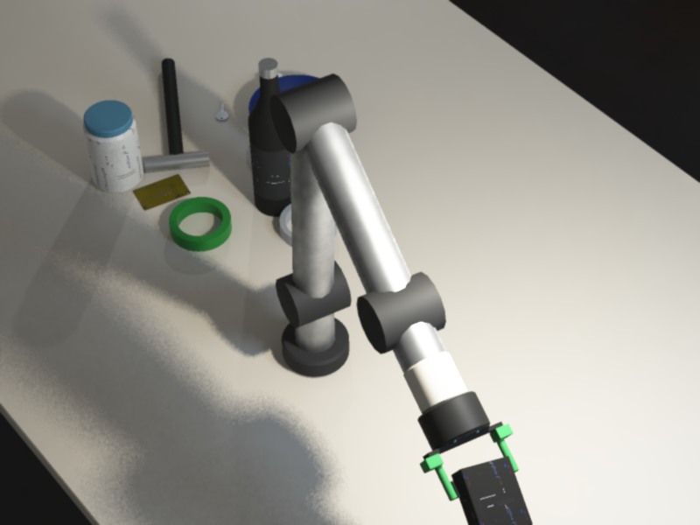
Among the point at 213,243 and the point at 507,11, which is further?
the point at 507,11

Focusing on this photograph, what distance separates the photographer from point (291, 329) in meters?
2.311

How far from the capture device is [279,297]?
223.8cm

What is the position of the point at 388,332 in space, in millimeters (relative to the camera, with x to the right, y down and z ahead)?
(47, 86, 1855)

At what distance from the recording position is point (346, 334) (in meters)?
2.303

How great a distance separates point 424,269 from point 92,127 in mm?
590

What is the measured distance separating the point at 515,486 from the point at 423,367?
184 millimetres

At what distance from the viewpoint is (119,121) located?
8.105 ft

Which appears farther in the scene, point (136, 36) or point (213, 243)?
point (136, 36)

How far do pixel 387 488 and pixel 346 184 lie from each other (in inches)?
19.84

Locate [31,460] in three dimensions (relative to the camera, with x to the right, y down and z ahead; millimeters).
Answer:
(-664, 412, 3136)

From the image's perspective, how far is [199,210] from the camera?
2.523 metres

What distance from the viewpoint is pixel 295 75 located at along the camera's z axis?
268.7 cm

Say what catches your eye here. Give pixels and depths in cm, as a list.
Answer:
- hammer (174, 130): 262.4 cm
- bottle (268, 148): 240.1 cm

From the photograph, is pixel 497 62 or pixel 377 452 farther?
pixel 497 62

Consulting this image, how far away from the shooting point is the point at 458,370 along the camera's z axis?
2.299 m

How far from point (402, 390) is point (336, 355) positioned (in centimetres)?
11.3

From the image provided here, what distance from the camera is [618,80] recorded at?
3909mm
